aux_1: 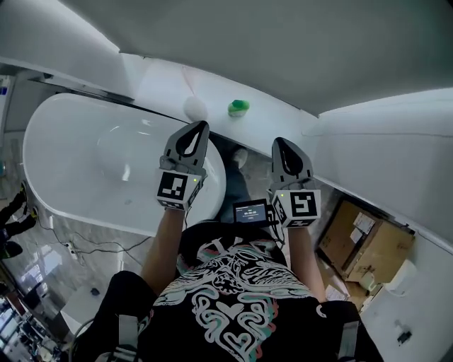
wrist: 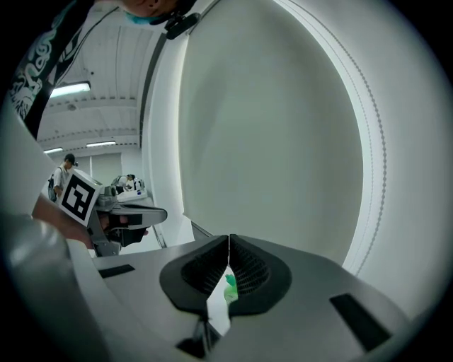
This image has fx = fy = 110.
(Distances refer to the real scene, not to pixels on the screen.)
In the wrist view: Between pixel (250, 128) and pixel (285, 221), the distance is 23.6 centimeters.
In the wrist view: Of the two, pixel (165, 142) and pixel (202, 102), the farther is pixel (165, 142).
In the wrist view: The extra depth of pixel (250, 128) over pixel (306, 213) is 7.1 centimeters.
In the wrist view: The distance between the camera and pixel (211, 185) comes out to 41.3 centimeters.
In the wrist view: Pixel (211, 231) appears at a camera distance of 46.6 centimeters.
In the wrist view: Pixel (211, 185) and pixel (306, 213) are 32.4 centimeters apart.
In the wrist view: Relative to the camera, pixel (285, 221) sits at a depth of 21.5 centimeters.
